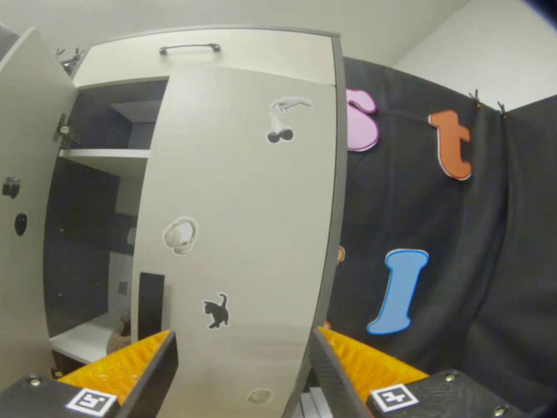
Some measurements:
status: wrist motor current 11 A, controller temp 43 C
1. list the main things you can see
A pale cabinet with an open door, shelves, stickers, a black curtain with colourful letters, and two gripper fingers.
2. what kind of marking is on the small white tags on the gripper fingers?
They carry black and white square fiducial-style patterns.
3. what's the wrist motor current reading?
11 A
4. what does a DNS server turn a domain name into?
An IP address
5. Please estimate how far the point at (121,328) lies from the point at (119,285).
Straight line: 22.5 cm.
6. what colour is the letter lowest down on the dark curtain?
Light blue
